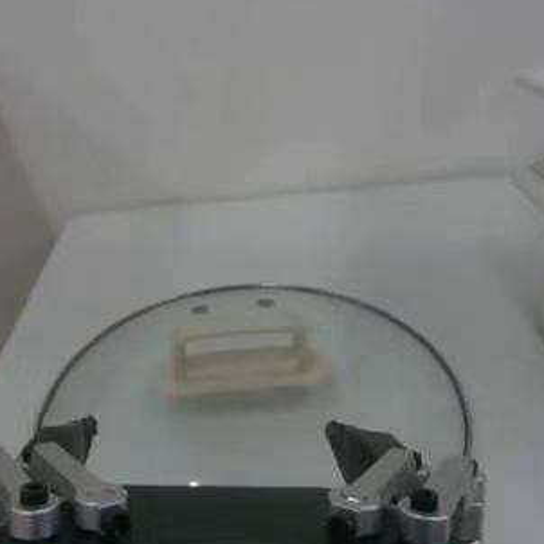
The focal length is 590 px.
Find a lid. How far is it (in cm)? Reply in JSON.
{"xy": [213, 382], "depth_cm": 38.1}
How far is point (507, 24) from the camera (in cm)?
57.6
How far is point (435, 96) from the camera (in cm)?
61.8
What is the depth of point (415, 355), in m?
0.419
